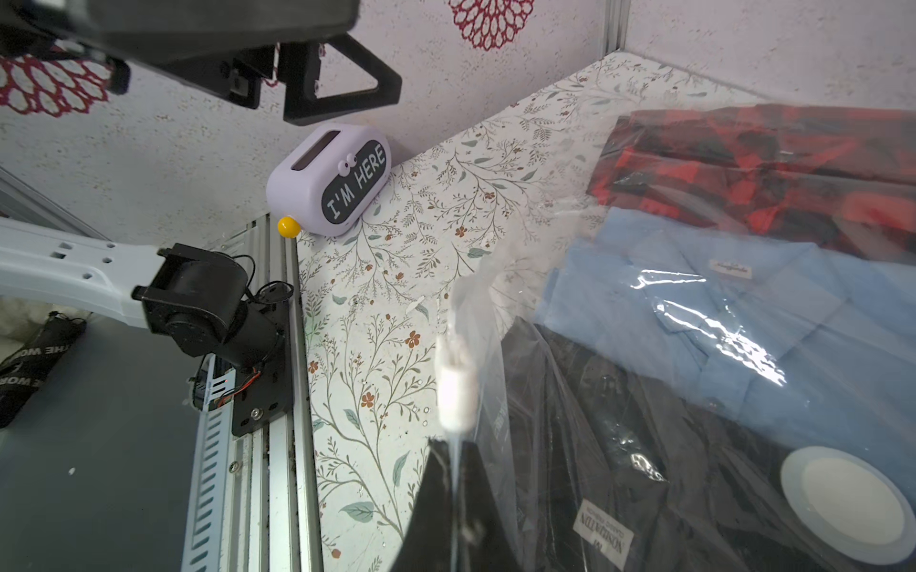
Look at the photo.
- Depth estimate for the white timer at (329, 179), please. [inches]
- 19in
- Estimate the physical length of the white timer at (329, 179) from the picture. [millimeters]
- 218mm
